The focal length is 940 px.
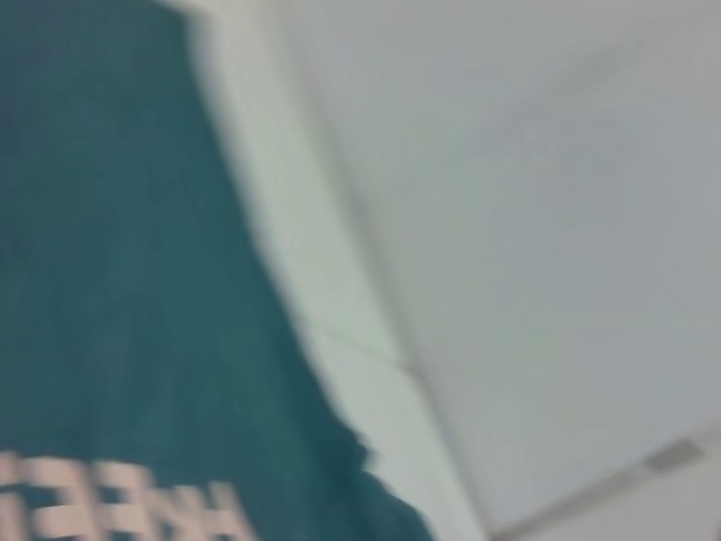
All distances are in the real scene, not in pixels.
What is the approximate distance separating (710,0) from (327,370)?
0.513 meters

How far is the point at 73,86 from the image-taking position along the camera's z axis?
22.69 inches

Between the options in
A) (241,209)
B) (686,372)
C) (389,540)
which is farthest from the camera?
(686,372)

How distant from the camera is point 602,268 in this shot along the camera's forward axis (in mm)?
893

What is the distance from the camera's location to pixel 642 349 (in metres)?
0.862

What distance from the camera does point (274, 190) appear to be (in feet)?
2.800

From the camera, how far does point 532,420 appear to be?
888 millimetres

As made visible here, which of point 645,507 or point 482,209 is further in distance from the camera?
point 482,209

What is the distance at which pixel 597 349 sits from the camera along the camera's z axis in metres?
0.878

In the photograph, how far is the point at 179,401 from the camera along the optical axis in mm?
488

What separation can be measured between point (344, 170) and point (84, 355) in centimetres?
62.6

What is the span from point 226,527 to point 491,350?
500mm

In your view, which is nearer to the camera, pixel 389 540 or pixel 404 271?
pixel 389 540

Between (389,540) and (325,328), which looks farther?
(325,328)

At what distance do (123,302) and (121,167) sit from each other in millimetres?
119

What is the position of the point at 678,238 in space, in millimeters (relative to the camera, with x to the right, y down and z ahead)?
(289, -29, 870)

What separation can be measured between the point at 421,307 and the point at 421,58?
0.884ft

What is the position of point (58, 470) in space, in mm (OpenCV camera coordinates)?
(-119, 79, 373)

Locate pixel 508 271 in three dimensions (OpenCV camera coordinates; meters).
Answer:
(0.146, 0.001, 0.930)

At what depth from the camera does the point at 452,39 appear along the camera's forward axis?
39.74 inches

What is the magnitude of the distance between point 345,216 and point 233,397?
492 millimetres

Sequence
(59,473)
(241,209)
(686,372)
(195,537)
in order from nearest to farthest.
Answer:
(59,473) < (195,537) < (241,209) < (686,372)

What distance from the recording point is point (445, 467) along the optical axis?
0.880 m
